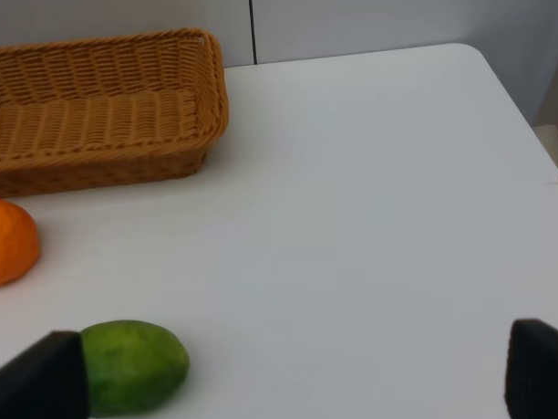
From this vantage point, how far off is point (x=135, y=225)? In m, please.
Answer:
approx. 0.492 m
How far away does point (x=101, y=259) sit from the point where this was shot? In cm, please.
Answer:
approx. 46.8 cm
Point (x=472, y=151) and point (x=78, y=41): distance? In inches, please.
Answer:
approx. 16.1 in
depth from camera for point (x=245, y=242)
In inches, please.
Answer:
approx. 18.6 in
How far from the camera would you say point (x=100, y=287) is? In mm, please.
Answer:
approx. 449 mm
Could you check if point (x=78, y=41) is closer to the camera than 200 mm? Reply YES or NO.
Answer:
NO
